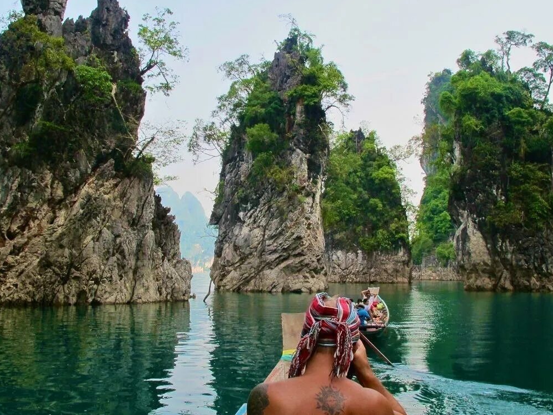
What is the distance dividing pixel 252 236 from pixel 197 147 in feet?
36.3

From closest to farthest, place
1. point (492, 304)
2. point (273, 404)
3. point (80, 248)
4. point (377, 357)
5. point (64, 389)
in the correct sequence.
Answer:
1. point (273, 404)
2. point (64, 389)
3. point (377, 357)
4. point (80, 248)
5. point (492, 304)

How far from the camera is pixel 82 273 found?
88.0 ft

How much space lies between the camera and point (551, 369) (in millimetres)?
13425

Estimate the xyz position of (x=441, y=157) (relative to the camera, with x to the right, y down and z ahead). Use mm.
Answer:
(14568, -4442, 52451)

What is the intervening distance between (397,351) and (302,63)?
1480 inches

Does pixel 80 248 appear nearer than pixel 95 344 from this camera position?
No

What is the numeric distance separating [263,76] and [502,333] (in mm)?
39963

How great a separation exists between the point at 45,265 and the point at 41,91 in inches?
340

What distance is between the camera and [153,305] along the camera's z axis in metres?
29.5

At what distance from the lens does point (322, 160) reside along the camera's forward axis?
50348 mm

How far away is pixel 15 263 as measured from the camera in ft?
85.0

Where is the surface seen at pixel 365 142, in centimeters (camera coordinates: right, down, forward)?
(1073, -789, 7156)

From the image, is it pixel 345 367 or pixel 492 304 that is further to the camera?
pixel 492 304

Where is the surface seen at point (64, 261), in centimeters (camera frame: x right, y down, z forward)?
(-952, 243, 2634)

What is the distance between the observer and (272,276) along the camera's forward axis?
48.1 m

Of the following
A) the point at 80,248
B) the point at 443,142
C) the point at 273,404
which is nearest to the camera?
the point at 273,404

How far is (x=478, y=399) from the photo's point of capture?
34.6 ft

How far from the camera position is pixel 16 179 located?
27.1m

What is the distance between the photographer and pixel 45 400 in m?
9.44

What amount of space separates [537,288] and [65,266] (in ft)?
119

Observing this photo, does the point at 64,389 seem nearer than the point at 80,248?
Yes

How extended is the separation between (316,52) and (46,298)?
31877 millimetres
